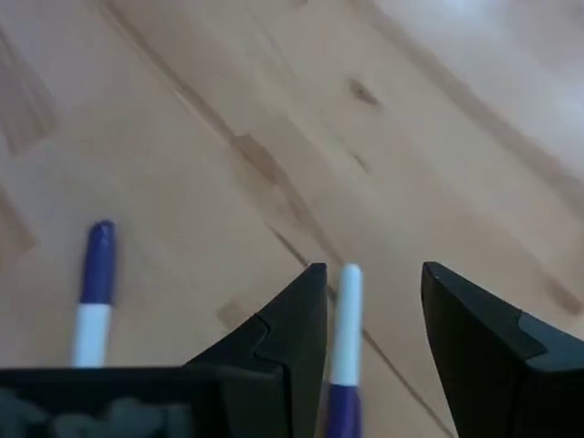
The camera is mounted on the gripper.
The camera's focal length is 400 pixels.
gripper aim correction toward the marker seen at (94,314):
left by 0.117 metres, down by 0.042 metres
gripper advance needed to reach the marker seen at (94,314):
0.047 metres
